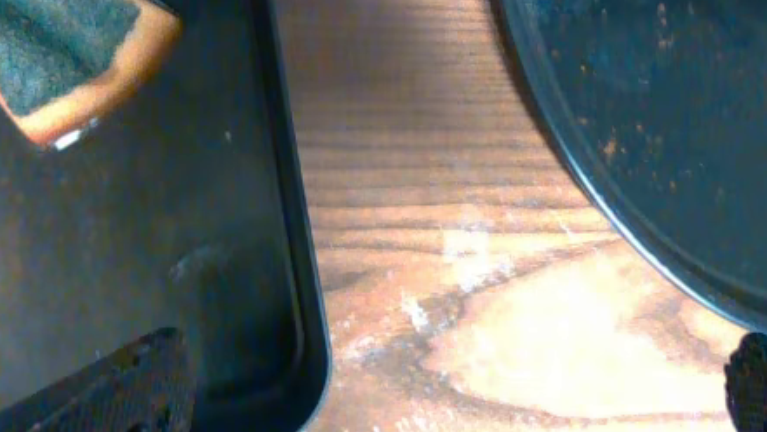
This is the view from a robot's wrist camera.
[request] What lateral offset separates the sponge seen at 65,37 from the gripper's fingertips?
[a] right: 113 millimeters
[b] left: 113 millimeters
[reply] b
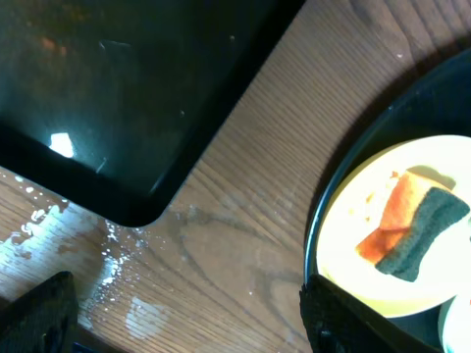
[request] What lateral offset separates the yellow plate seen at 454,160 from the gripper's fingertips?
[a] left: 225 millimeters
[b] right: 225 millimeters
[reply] b
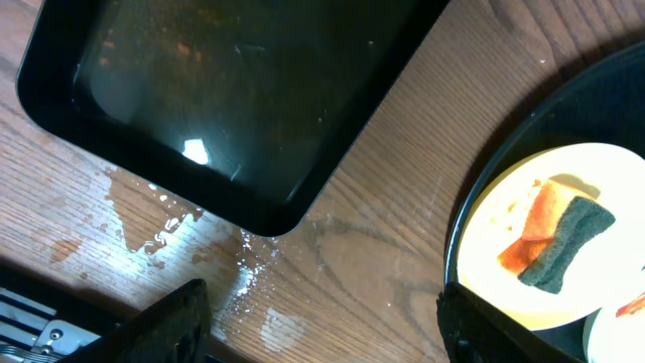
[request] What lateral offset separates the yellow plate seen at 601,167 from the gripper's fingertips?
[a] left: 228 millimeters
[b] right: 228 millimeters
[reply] b
